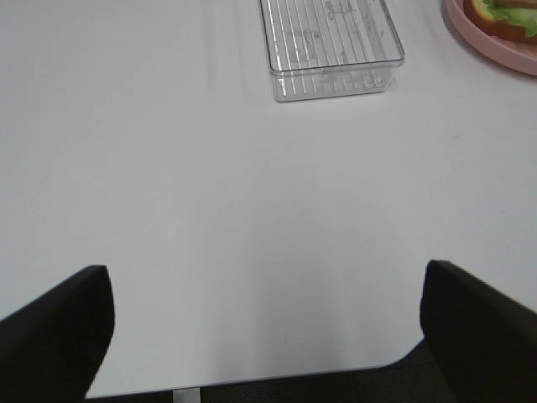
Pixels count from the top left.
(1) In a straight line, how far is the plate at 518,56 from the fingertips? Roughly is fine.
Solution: 44 cm
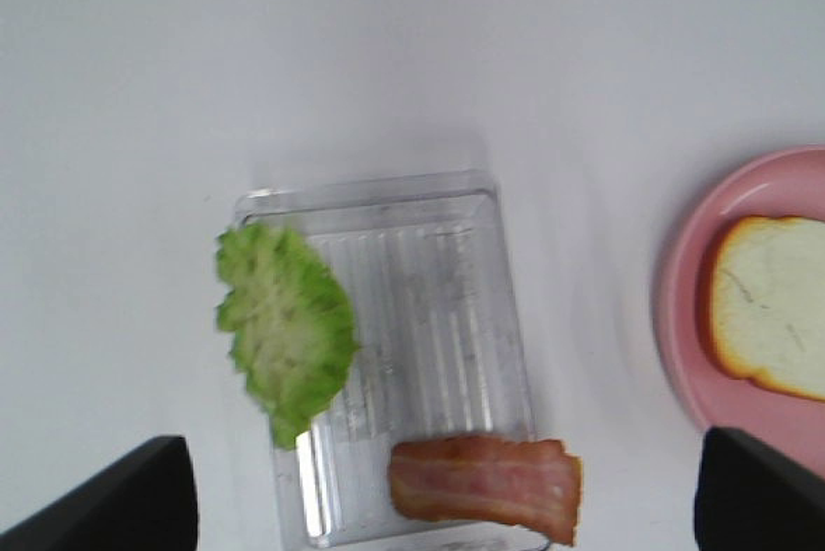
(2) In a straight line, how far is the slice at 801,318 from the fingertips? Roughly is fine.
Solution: 34 cm
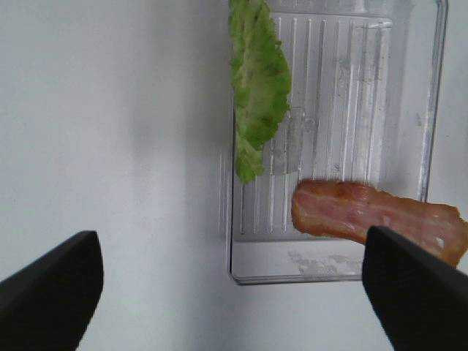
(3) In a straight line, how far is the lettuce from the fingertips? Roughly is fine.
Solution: 16 cm
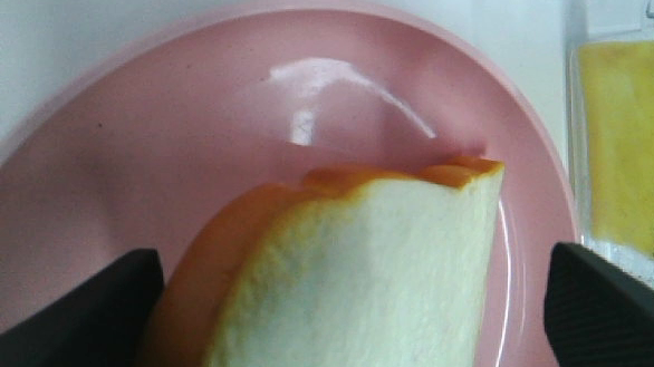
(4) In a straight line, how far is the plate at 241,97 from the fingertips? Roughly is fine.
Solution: 7 cm
